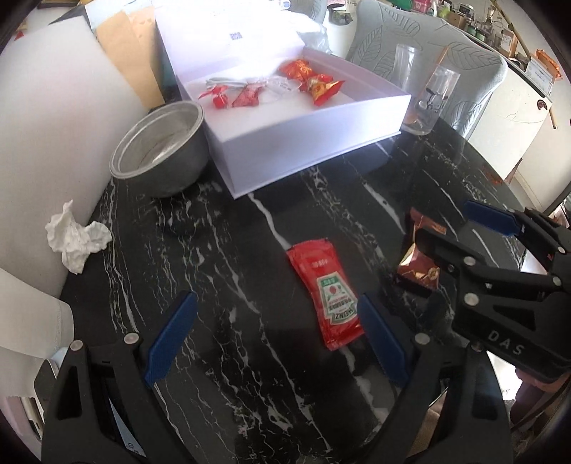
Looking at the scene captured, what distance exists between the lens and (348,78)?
0.816 feet

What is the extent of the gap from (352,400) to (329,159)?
0.676 feet

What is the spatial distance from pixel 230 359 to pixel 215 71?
35.4cm

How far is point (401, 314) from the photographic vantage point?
130mm

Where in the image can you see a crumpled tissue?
(77, 237)

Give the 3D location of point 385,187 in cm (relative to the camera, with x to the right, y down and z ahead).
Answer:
(10.2, -4.0, 18.6)

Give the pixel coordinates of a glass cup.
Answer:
[430, 100]

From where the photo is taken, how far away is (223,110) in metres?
0.256

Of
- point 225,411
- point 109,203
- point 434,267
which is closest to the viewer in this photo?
point 225,411

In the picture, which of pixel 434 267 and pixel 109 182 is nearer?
pixel 434 267

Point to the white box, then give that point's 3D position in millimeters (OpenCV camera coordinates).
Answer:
(303, 143), at (22, -71, 171)

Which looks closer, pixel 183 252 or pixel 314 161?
pixel 183 252

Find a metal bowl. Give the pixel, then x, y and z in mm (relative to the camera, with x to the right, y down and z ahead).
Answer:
[161,146], at (-128, -91, 204)

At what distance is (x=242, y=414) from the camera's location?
0.101 m

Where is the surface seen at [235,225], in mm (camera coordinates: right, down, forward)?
(-33, -4, 171)

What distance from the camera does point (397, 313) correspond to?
13.1 cm

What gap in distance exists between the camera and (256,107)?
254 millimetres

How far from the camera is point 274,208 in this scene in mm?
177

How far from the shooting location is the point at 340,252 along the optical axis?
0.156 metres

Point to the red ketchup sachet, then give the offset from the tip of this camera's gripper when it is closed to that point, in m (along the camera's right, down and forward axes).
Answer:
(327, 293), offset (0.031, 0.005, 0.002)

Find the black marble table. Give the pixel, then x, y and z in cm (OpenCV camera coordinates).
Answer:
(214, 271), at (-4.6, 3.1, 15.2)

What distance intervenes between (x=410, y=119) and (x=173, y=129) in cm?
28.1

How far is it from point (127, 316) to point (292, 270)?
0.136m
